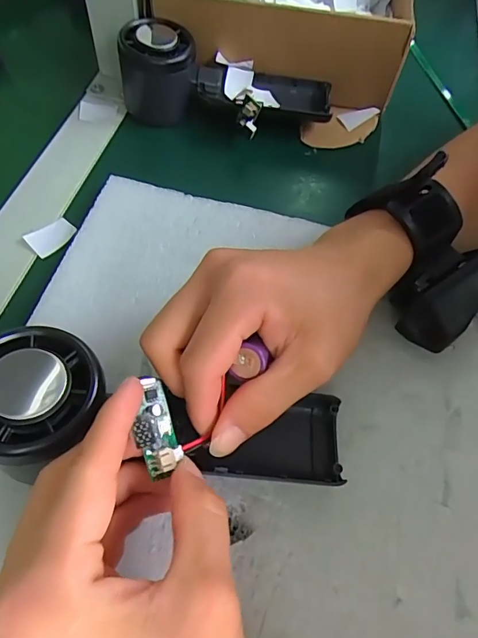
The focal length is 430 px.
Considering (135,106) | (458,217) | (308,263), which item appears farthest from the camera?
(135,106)

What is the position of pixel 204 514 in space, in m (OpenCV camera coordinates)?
(-0.012, 0.066, 0.147)

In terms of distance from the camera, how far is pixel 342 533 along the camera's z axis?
0.205 metres

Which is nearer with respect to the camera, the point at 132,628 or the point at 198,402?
the point at 132,628

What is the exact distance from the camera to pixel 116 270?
26.6cm

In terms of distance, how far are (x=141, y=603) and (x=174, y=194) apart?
24.3cm

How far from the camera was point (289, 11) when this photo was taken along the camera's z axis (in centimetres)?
31.2

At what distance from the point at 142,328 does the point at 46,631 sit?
6.27 inches

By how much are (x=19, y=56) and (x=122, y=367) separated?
40.8 cm

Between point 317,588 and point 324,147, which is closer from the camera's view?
point 317,588

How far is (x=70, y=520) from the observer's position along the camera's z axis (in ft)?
0.414

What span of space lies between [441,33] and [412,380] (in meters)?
0.648

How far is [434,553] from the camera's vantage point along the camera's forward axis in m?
0.202

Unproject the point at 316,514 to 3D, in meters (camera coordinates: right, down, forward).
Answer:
(0.037, 0.094, 0.209)

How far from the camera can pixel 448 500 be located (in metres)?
0.214

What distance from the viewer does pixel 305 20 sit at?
31.8 centimetres

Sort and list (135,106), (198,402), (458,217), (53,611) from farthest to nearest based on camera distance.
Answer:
(135,106)
(458,217)
(198,402)
(53,611)

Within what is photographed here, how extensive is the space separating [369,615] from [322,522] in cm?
4.0

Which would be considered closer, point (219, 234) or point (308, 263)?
point (308, 263)

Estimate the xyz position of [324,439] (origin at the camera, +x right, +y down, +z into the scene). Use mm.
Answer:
(41, 58, 209)

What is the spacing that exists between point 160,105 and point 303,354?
24.6cm

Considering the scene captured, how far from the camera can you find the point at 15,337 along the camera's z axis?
0.180 meters

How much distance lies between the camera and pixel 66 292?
254 mm
